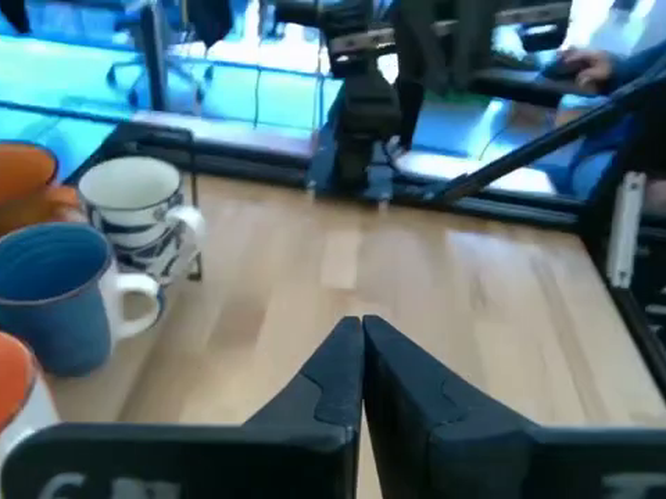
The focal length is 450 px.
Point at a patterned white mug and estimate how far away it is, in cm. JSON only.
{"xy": [138, 209], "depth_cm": 35.7}
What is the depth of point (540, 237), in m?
0.649
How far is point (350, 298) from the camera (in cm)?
51.5
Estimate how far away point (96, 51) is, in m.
3.252
